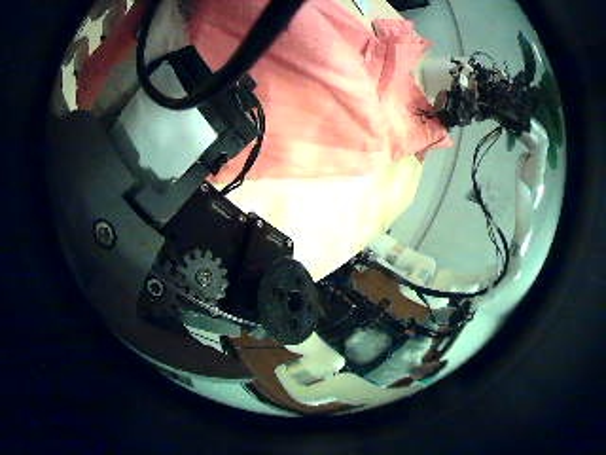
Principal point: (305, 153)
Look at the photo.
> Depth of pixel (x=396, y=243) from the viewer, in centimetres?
44.3 cm
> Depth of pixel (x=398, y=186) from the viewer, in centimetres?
44.3 cm
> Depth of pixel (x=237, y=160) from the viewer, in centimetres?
14.6 cm
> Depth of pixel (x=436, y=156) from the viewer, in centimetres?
84.9 cm
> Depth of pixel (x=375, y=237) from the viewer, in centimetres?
48.1 cm
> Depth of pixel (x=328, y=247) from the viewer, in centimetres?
30.6 cm
